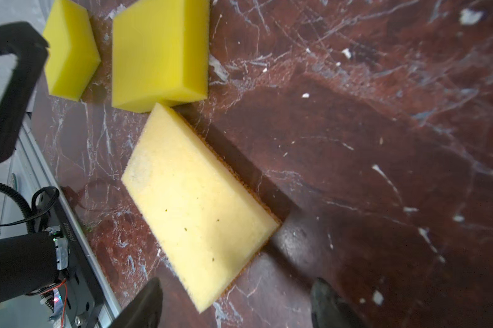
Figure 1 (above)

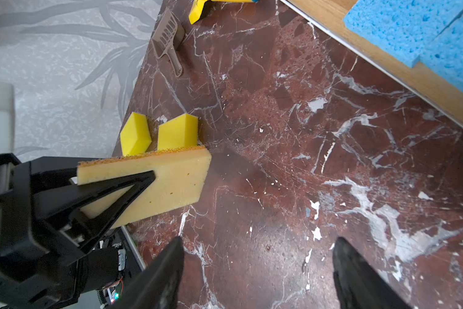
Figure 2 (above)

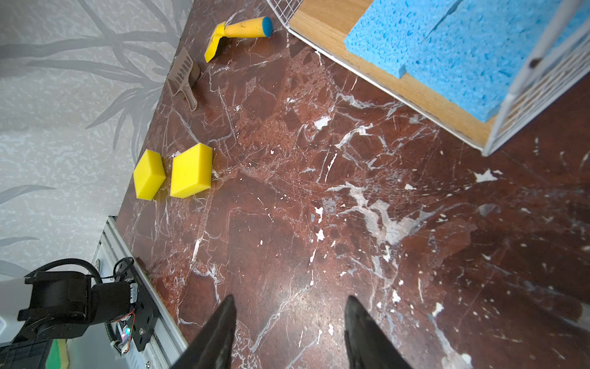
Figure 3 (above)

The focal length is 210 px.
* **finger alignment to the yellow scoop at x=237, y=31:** 8.1 centimeters to the left, then 14.9 centimeters up
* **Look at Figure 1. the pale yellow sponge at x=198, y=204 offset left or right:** 2.0 centimeters to the left
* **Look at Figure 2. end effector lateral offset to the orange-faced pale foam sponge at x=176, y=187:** 8.3 centimeters to the left
